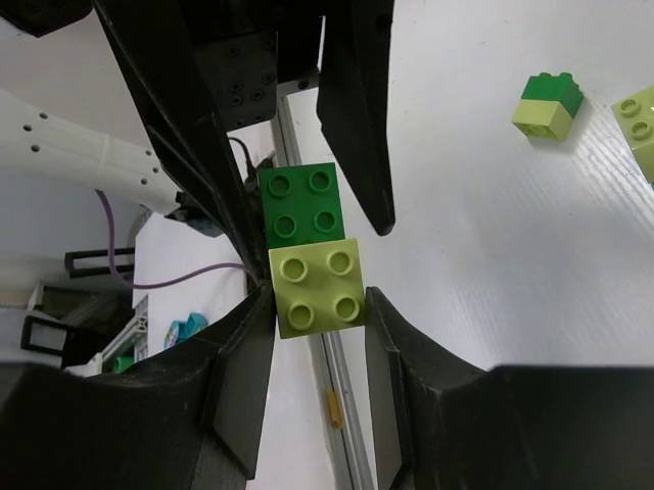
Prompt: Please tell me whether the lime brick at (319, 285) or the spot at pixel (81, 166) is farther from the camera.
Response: the spot at pixel (81, 166)

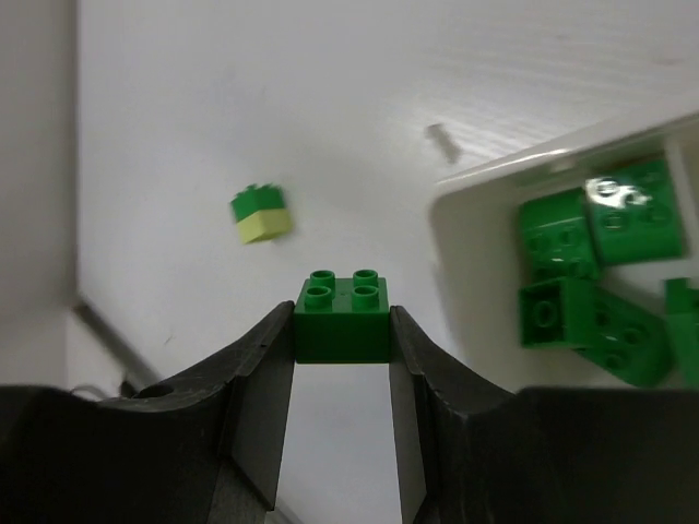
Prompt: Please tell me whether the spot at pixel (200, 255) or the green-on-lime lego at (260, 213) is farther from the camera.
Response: the spot at pixel (200, 255)

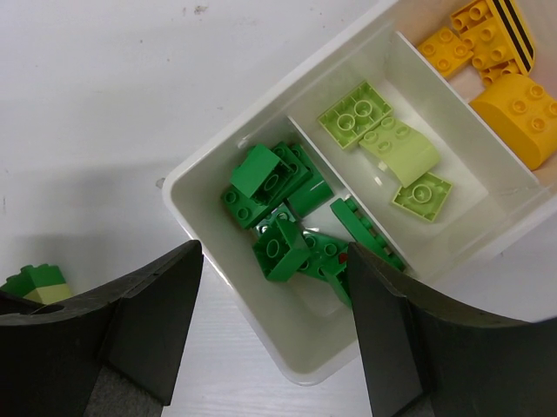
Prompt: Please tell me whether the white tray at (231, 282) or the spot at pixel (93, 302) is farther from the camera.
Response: the white tray at (231, 282)

